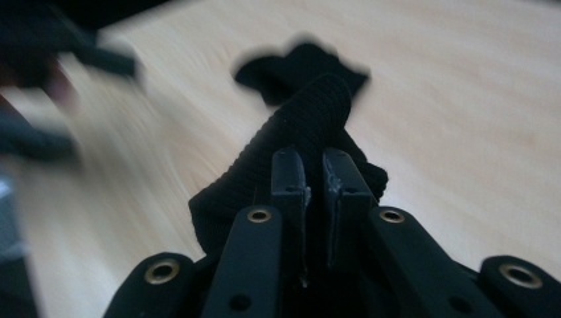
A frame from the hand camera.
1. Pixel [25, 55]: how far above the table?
Its height is 11.2 cm.
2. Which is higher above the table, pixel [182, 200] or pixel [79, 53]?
Pixel [79, 53] is higher.
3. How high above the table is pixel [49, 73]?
It's 9.9 cm up.
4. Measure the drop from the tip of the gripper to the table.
I'd estimate 10.0 cm.
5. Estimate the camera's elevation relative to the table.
It's 19.3 cm up.
